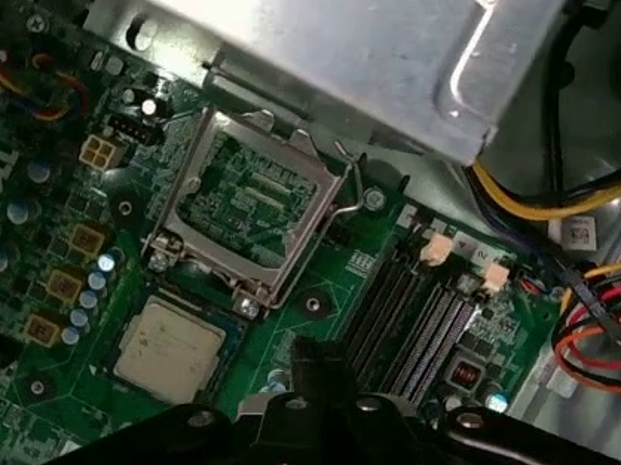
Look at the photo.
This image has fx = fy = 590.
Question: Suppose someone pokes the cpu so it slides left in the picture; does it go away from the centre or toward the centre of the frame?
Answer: Away from the centre.

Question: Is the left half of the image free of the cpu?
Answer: No.

